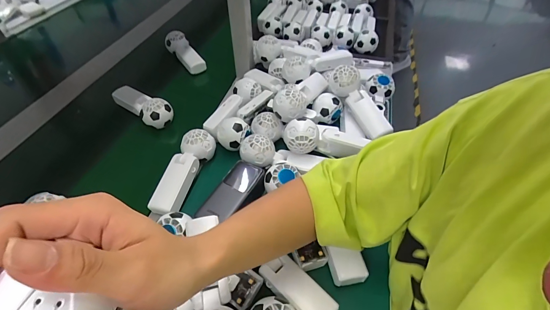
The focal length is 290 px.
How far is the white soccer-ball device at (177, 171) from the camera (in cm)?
50.0
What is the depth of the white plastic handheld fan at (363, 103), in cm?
56.6
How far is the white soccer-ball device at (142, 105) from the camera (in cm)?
63.5
